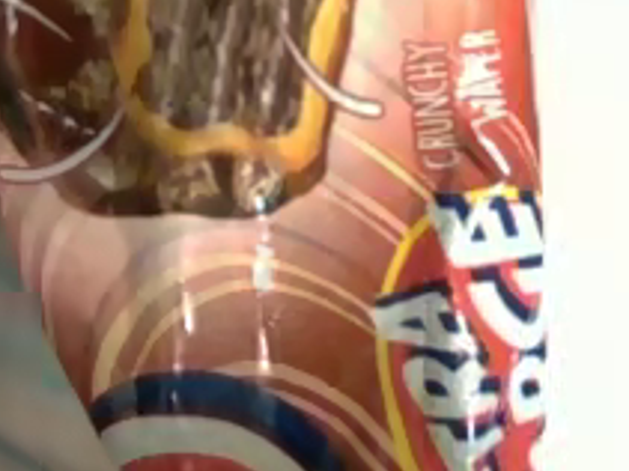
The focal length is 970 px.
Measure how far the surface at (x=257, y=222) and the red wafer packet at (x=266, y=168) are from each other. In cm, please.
0.4 centimeters
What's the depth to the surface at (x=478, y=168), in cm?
7.8 centimeters
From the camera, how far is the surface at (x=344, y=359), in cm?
7.6 centimeters
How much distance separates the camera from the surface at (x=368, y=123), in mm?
76 millimeters
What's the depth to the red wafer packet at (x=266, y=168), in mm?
75 millimeters
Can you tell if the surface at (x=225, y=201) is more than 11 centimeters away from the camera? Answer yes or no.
no
